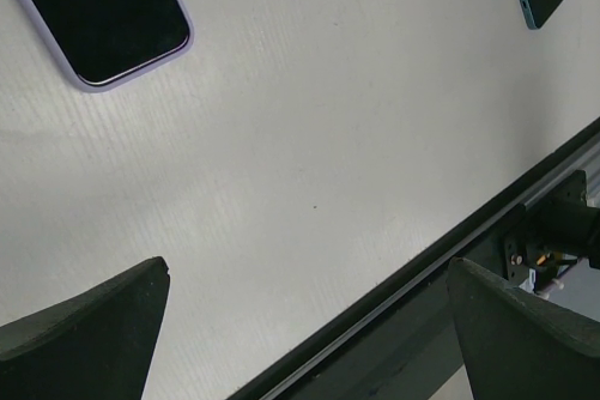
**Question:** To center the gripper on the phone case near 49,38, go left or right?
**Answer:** left

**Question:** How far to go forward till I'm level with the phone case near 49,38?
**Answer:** 13.4 centimeters

